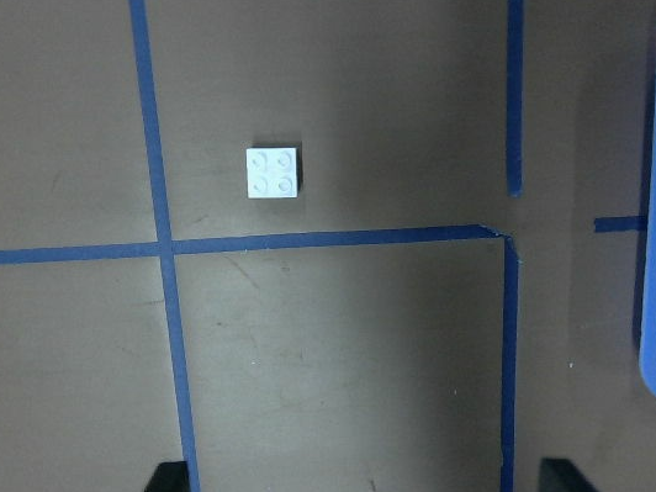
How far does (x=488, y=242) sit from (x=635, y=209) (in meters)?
0.100

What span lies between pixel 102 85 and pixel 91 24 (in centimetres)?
3.8

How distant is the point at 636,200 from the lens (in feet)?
1.265

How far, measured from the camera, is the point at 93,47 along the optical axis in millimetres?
368

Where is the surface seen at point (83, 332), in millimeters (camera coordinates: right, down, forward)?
(-177, 62, 410)

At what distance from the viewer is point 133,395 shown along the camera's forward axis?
1.379ft

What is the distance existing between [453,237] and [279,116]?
0.143 m

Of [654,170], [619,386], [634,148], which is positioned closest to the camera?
[654,170]

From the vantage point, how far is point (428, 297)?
1.322 ft

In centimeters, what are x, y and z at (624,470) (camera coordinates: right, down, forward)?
(22.6, 17.1, 43.1)

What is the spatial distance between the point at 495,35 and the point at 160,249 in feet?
0.862

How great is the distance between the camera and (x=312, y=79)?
37.2cm

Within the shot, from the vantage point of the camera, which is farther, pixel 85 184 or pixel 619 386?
pixel 619 386

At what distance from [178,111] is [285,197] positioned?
0.300 feet

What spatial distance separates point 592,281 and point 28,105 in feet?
1.312

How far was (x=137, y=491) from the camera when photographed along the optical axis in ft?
1.437

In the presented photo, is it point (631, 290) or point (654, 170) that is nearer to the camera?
point (654, 170)

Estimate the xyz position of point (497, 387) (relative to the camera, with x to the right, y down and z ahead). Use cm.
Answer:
(12.4, 10.4, 41.8)

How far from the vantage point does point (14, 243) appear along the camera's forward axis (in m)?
0.396

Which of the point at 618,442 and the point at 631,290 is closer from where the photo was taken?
the point at 631,290

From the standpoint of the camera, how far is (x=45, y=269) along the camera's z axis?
40.0 cm

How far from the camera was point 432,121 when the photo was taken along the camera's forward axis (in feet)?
1.238

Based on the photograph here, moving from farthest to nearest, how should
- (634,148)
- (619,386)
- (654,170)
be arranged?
1. (619,386)
2. (634,148)
3. (654,170)
